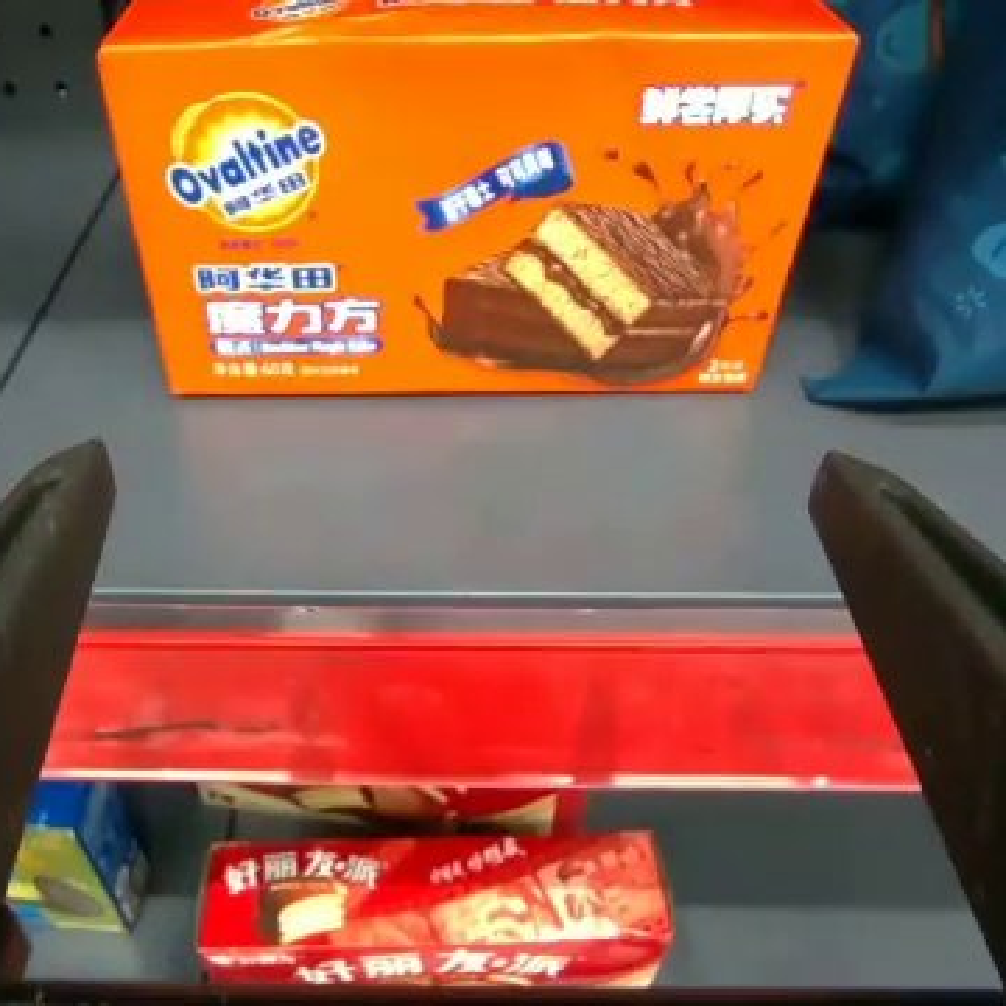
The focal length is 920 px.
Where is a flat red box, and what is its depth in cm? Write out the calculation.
Position in the image: (440, 909)
Edges: (199, 908), (672, 908)
Size in pixels = 672 − 199 = 473 px
Real size ≈ 24.7 cm
Depth = focal length × real size / size in pixels = 920 × 24.7 / 473 = 48.0 cm
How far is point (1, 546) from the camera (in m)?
0.098
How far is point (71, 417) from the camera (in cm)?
27.5
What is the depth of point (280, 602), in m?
0.221
